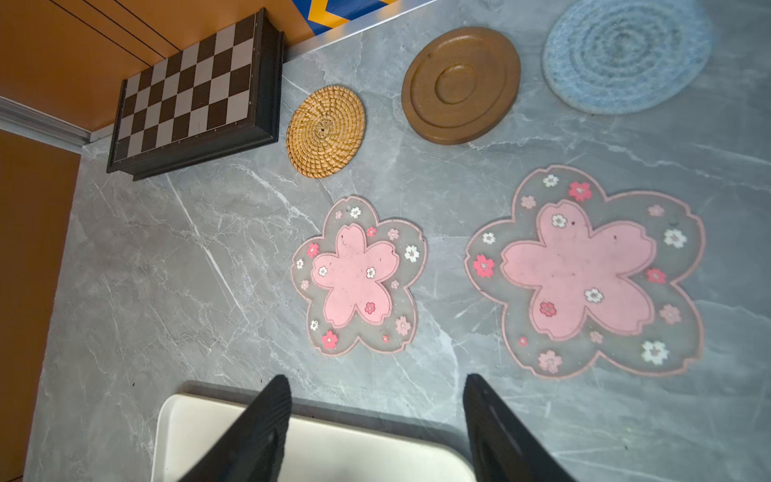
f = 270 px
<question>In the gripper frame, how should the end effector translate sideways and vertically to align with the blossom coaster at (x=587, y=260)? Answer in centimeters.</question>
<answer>right: 16.2 and down: 2.1</answer>
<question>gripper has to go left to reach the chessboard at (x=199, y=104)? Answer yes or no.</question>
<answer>yes</answer>
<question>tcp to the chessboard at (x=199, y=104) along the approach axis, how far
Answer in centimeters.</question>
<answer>34.3</answer>
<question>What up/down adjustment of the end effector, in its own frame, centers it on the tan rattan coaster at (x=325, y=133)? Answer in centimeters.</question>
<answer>up: 4.3</answer>
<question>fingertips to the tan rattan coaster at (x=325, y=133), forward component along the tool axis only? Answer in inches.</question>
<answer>10.8</answer>
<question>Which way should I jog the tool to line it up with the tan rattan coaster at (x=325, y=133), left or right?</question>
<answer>left</answer>
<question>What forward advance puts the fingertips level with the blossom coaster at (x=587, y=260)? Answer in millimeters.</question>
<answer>111</answer>
